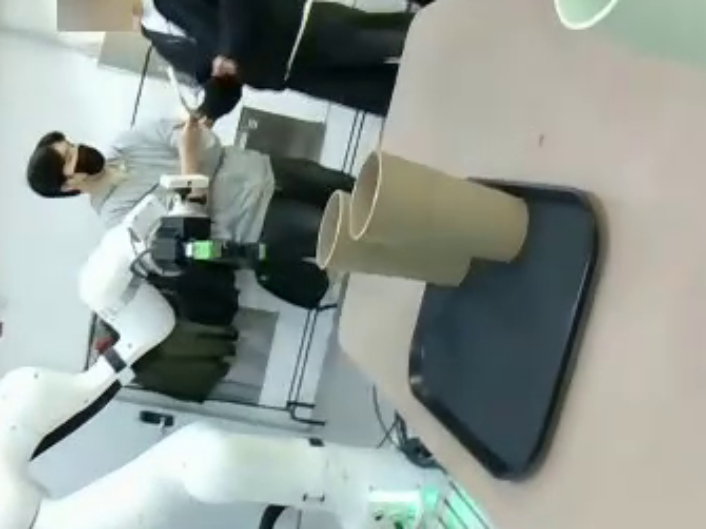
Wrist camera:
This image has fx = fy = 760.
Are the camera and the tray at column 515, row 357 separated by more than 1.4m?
Nope
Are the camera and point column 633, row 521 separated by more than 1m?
Nope
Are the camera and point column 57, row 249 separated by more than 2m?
Yep
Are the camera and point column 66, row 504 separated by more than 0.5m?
Yep
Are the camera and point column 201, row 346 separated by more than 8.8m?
Nope
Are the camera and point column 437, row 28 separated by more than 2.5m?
Nope
